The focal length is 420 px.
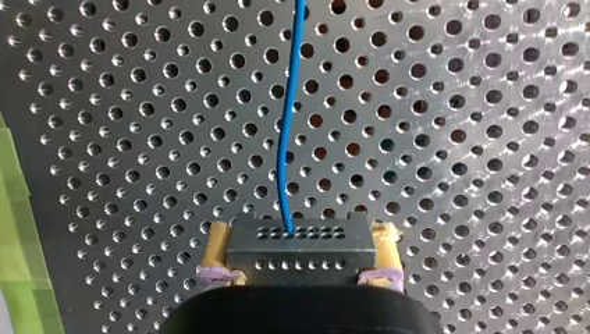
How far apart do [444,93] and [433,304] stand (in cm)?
13.1

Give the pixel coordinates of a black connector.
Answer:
[299,241]

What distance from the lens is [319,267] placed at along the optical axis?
0.118 metres

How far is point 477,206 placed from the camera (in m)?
0.245

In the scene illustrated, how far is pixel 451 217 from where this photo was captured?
9.79 inches

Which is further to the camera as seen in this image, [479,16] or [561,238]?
[561,238]

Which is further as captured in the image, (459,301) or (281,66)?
(459,301)

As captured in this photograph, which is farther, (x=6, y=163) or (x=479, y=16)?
(x=6, y=163)

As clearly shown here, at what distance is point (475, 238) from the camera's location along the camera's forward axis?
0.251 m

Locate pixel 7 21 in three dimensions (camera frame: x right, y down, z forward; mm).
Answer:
(-166, -90, 239)

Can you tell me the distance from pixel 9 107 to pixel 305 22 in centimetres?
18.6

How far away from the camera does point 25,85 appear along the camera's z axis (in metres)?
0.249

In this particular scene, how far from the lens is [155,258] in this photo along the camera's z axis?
281 millimetres

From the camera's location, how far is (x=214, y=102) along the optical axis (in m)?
0.250

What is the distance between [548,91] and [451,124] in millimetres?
51

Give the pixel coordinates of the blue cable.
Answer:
[281,160]

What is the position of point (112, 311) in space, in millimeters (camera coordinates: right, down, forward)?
(-128, 92, 292)

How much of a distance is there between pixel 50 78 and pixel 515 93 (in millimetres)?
262

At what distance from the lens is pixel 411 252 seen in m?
0.261
